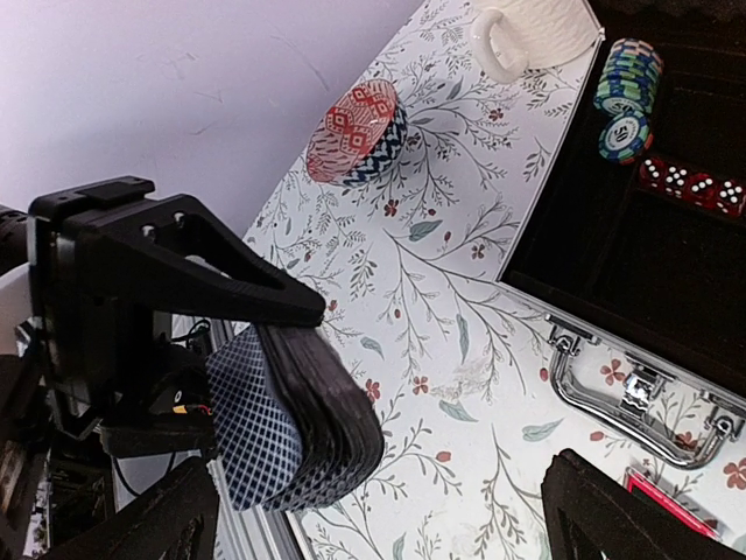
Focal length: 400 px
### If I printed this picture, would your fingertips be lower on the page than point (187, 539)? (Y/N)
N

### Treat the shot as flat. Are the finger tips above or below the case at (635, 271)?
below

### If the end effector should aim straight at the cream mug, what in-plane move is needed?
12.4 cm right and 15.0 cm up

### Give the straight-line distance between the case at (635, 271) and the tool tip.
about 18.3 cm

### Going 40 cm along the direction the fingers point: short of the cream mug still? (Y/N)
N

